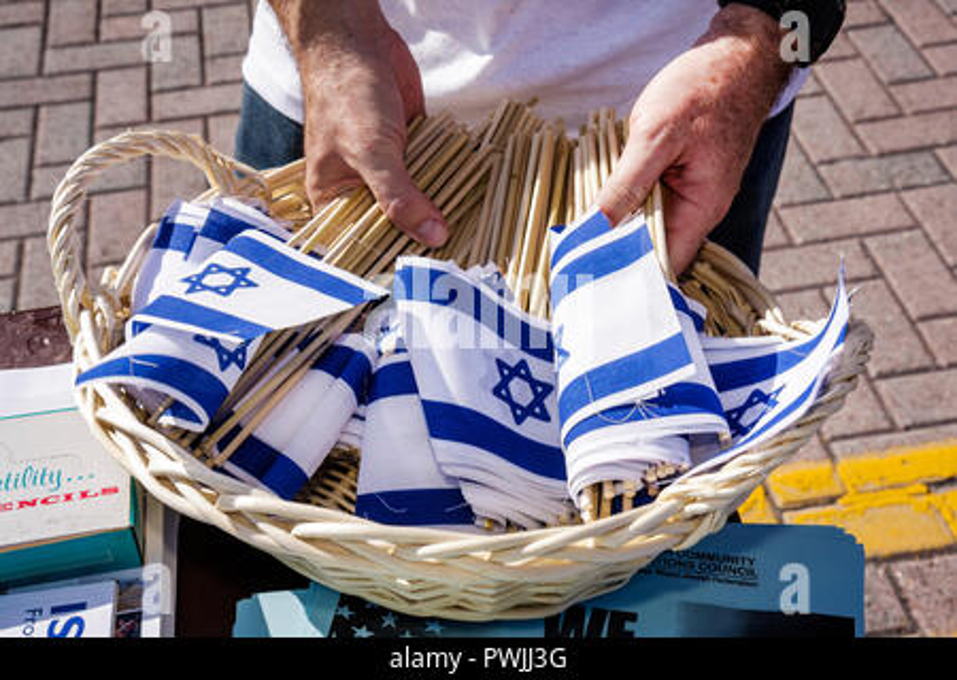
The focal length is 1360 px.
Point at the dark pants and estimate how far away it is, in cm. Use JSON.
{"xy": [734, 230], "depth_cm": 108.4}
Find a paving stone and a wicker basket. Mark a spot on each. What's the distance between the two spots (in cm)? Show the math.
Paving stone: pixel (845, 217), depth ≈ 167.5 cm
Wicker basket: pixel (324, 508), depth ≈ 74.0 cm
Offset in the image plane ≈ 59.0 cm
Depth offset = 167.5 - 74.0 = 93.5 cm
Straight-line distance = sqrt(offset in the image plane^2 + depth offset^2) = sqrt(59.0^2 + 93.5^2) = 110.6 cm
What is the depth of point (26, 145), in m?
1.795
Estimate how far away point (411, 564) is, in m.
0.716
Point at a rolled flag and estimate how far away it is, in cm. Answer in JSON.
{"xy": [626, 360], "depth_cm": 78.5}
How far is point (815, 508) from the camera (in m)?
1.360
